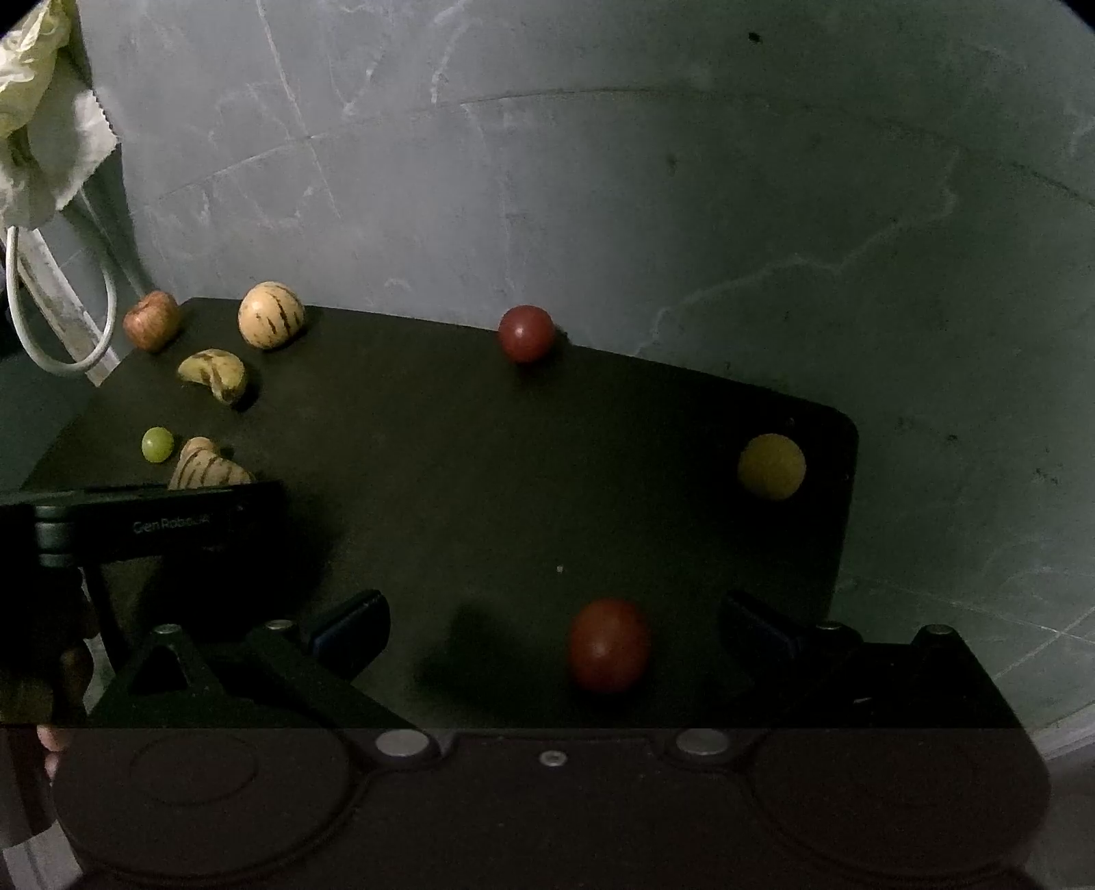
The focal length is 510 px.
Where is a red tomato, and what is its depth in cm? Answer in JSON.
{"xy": [608, 645], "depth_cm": 15.3}
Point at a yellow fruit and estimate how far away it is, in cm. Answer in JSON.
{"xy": [772, 466], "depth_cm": 18.8}
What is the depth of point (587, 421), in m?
0.252
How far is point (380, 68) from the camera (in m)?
0.193
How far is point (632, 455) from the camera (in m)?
0.235
